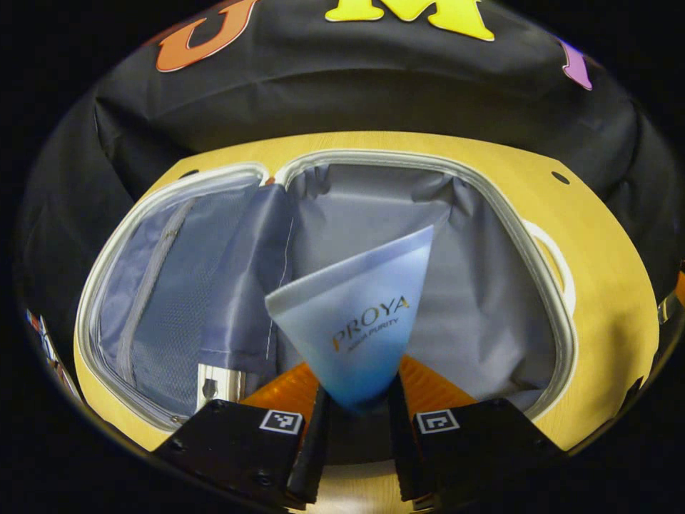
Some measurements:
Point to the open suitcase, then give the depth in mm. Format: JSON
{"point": [352, 214], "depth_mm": 223}
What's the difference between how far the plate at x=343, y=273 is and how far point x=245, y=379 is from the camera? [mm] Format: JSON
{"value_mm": null}
